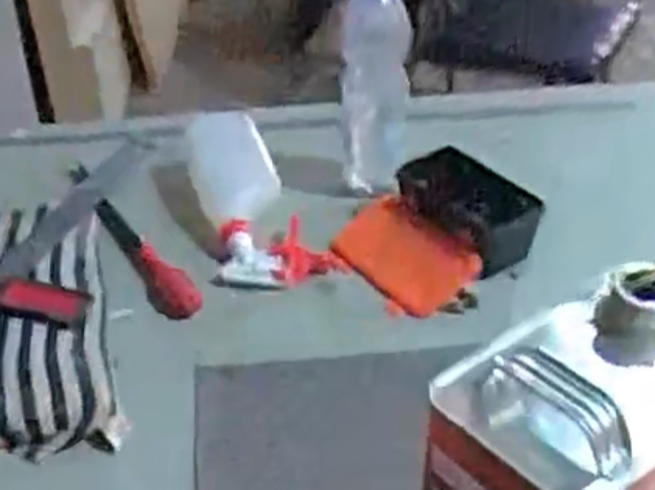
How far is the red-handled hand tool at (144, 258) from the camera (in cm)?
101.1
